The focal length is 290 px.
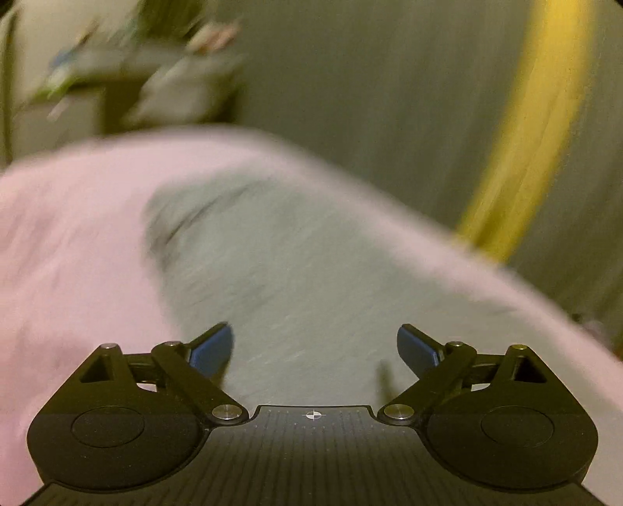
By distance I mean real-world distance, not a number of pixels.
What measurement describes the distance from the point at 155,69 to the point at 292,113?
26.59 inches

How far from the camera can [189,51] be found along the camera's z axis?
106.5 centimetres

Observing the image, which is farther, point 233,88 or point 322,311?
point 233,88

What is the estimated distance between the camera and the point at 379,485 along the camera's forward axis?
0.133ft

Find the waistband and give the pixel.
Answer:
(195, 218)

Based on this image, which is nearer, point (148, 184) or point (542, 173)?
point (148, 184)

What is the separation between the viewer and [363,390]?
0.166 metres

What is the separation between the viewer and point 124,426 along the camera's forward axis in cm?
4.7

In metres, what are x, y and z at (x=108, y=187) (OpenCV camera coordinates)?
(-0.229, -0.079, 0.254)

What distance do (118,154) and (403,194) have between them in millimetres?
956

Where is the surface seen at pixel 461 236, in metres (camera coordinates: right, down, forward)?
(0.541, -0.085, 0.986)

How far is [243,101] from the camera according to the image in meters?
1.241

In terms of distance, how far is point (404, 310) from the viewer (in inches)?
8.92

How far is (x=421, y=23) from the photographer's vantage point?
0.738 meters

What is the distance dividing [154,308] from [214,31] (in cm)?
161.0

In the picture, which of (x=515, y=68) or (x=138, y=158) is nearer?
(x=138, y=158)

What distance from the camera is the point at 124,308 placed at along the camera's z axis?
6.34 inches

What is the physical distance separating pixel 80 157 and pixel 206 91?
0.895m
